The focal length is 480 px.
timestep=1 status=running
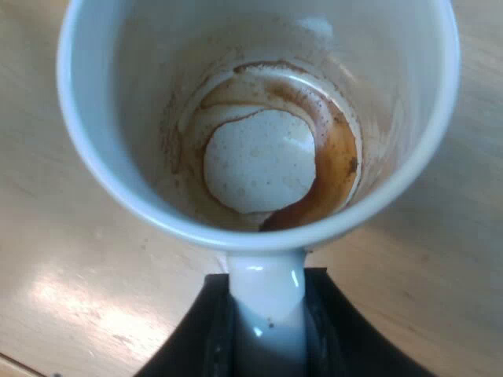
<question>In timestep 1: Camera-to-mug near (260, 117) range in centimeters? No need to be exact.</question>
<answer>It's 17 centimeters away.</answer>
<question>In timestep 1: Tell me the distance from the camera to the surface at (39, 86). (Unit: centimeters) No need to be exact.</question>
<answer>About 36 centimeters from the camera.</answer>
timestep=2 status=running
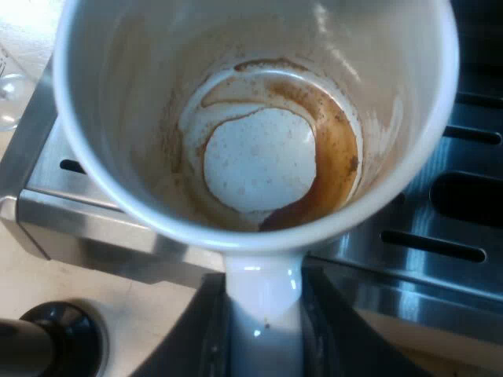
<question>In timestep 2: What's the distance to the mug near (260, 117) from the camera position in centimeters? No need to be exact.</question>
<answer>Approximately 16 centimeters.</answer>
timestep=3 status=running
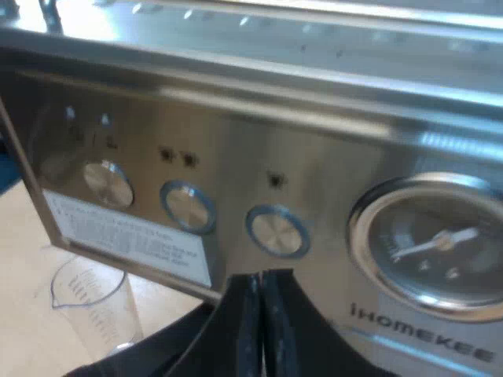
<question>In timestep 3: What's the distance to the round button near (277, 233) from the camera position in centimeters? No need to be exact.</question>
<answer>The camera is 14 centimeters from the round button near (277, 233).</answer>
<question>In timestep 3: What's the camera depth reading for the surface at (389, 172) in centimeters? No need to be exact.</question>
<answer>Maybe 11 centimeters.</answer>
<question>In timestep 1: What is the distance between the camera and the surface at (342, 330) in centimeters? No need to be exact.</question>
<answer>Approximately 8 centimeters.</answer>
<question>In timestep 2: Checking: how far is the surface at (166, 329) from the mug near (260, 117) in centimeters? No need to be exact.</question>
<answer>Roughly 13 centimeters.</answer>
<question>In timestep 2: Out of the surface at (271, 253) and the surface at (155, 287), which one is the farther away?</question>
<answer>The surface at (155, 287).</answer>
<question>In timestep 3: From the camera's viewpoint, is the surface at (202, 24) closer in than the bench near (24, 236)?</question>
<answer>yes</answer>
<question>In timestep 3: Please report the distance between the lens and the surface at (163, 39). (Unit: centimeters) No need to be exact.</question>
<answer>Around 13 centimeters.</answer>
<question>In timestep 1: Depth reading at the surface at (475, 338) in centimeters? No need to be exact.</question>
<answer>Maybe 30 centimeters.</answer>
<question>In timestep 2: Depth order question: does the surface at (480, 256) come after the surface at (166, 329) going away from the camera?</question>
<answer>no</answer>
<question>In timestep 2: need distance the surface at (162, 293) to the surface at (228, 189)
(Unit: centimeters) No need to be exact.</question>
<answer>Somewhere around 11 centimeters.</answer>
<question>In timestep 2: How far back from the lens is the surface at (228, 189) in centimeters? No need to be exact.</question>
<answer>It's 16 centimeters away.</answer>
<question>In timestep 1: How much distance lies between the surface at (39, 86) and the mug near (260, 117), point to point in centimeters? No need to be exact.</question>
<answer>They're about 26 centimeters apart.</answer>
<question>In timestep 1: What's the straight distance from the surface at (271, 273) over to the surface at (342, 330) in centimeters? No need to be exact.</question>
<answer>About 2 centimeters.</answer>
